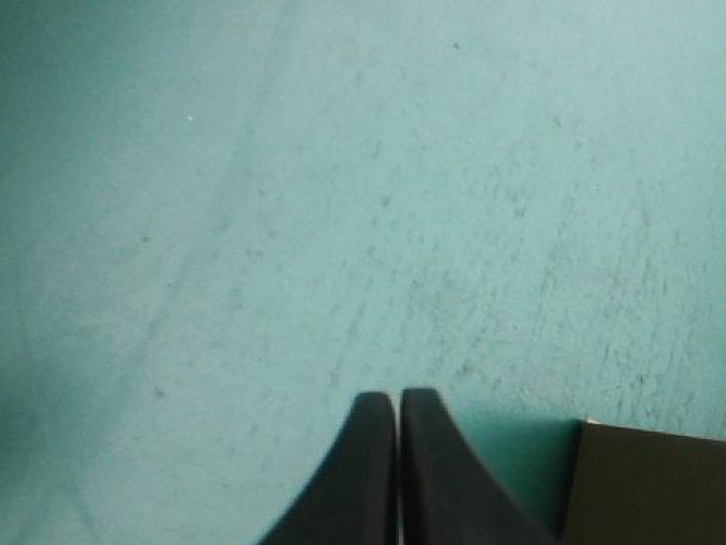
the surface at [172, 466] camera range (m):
0.245
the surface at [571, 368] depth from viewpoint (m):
0.344
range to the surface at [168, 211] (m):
0.252
